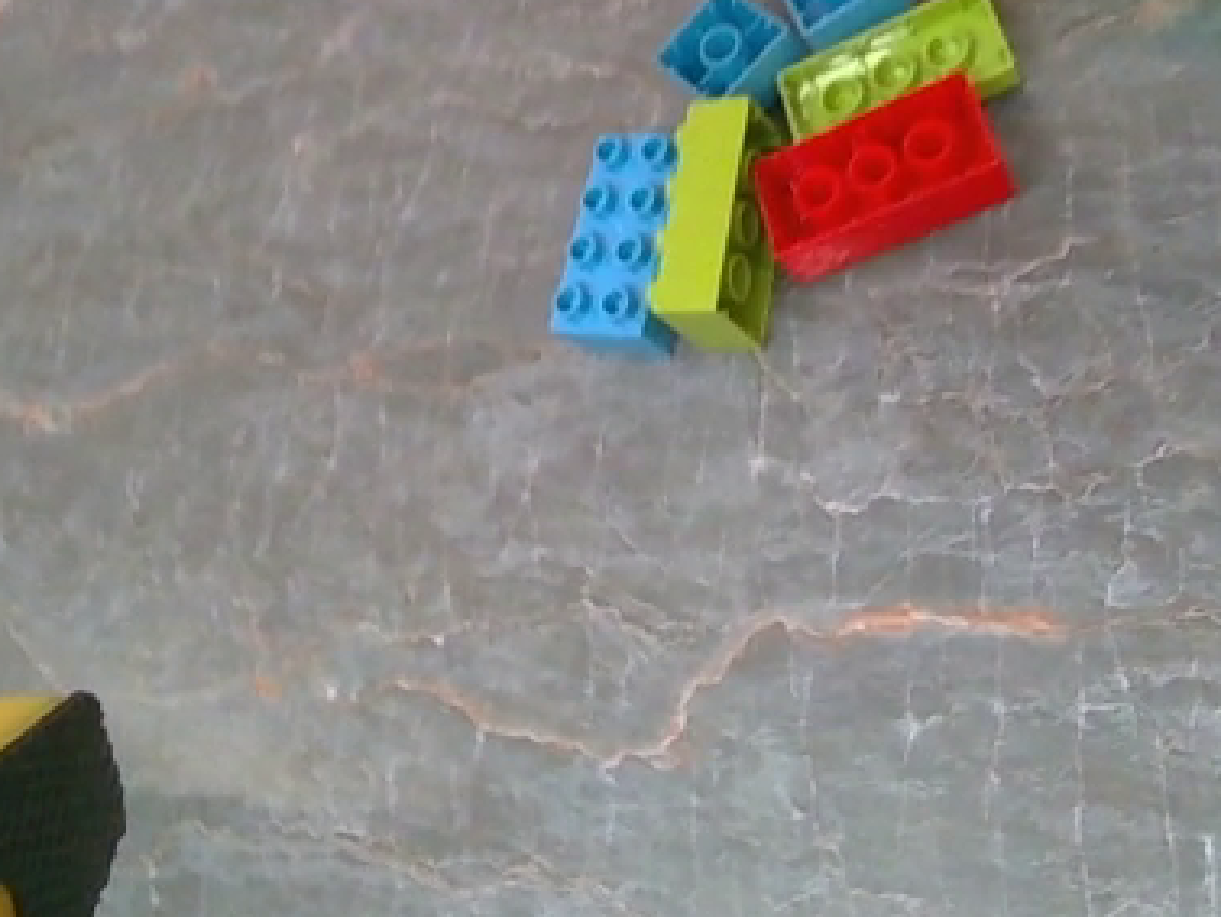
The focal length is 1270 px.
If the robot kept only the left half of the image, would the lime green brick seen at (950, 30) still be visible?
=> no
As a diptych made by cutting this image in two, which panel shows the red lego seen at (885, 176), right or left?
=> right
